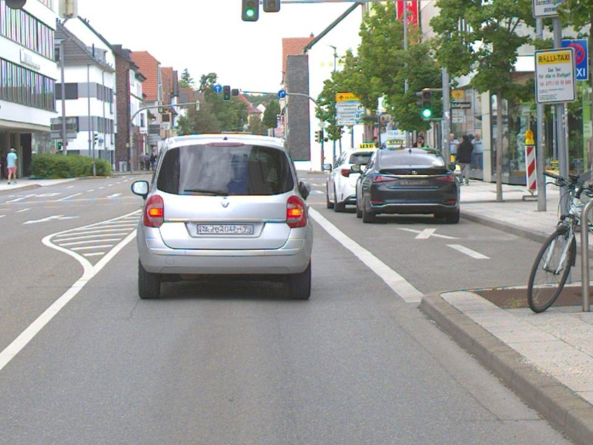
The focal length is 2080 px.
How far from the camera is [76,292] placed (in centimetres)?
2070

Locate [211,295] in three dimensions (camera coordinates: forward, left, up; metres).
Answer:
(20.03, 0.82, -0.69)

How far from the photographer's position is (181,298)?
65.9 feet

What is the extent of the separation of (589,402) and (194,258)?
7989mm

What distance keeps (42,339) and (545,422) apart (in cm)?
554

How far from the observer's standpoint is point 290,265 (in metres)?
18.9

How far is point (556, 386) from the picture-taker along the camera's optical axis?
475 inches

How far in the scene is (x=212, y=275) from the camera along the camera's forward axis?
742 inches

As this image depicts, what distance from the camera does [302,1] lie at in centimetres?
6008

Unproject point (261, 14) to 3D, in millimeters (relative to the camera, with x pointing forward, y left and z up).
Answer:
(59815, 1010, 5940)

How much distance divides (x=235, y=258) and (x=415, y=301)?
6.85ft

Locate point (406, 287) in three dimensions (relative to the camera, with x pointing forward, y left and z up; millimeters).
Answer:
(21631, -1143, -672)

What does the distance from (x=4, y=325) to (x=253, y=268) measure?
2.74 metres

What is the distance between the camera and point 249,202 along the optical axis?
18.9m

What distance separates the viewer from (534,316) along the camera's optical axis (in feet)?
54.3

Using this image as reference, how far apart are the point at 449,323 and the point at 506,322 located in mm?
1416

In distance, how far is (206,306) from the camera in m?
19.1
